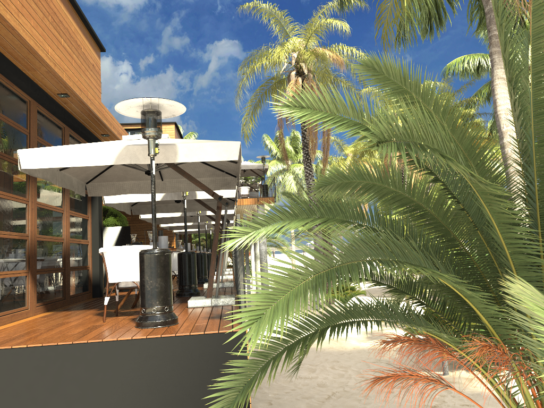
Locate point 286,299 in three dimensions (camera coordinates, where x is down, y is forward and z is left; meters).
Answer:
(0.60, 2.69, -0.08)

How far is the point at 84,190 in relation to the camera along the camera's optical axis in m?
7.32

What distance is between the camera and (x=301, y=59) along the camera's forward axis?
66.8ft

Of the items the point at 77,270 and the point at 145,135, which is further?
the point at 77,270

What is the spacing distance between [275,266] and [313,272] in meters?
0.24

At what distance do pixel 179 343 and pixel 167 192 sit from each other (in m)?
3.92

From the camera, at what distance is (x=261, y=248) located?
2286 centimetres

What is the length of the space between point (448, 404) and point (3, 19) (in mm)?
7484

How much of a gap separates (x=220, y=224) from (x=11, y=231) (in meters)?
7.64

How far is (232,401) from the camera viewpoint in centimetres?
324

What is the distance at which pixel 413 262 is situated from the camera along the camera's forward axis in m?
3.23

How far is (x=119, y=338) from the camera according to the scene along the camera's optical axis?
12.7 feet

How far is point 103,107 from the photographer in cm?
802

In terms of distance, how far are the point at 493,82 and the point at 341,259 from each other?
31.3 feet

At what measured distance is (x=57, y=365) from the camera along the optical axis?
378 cm

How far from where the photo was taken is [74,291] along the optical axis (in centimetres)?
763

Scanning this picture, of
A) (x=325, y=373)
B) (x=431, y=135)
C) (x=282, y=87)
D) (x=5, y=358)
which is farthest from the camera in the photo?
(x=282, y=87)

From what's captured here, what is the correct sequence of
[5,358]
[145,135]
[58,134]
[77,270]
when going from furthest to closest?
[77,270] → [58,134] → [145,135] → [5,358]

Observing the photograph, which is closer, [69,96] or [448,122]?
[448,122]

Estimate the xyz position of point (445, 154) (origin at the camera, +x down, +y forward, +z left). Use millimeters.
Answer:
(-213, 2503, -922)

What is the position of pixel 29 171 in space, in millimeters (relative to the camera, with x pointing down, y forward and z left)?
(-261, 5319, 2738)

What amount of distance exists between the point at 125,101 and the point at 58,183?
2.33 metres

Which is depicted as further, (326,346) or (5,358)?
(326,346)
